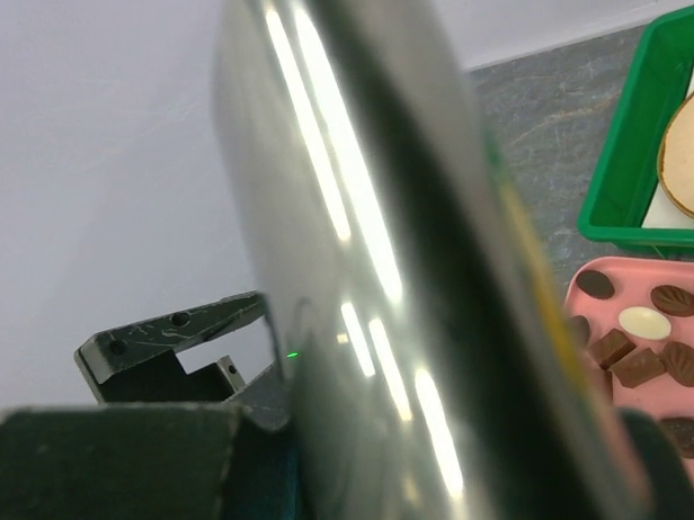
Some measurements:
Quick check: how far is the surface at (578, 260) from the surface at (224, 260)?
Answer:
~19.3 in
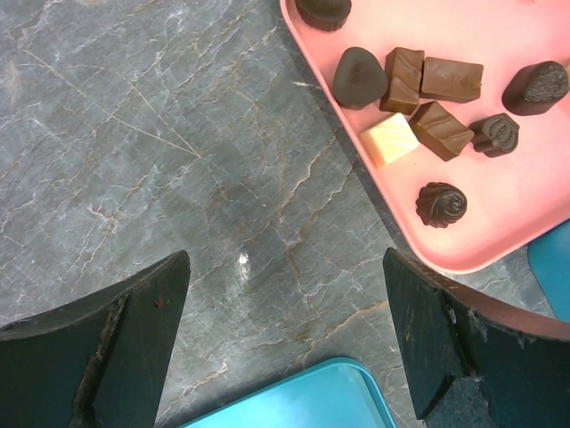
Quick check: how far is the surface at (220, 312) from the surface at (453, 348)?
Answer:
~6.4 in
